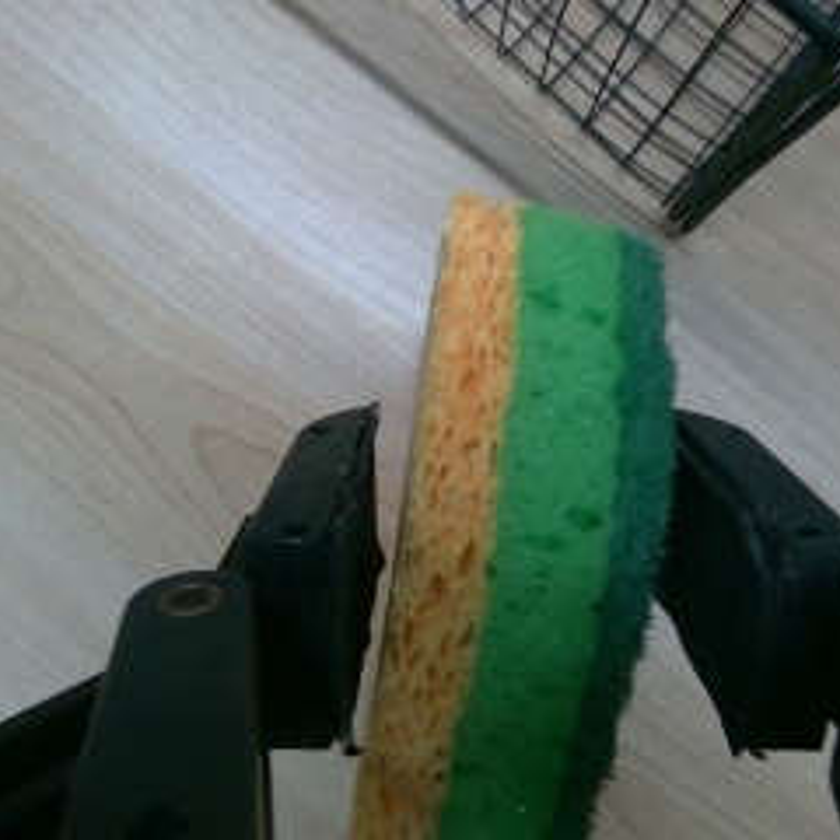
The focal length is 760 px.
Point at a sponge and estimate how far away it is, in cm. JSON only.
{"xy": [540, 463], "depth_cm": 7.7}
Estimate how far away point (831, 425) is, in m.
0.181
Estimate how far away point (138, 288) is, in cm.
17.8
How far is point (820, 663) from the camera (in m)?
0.071
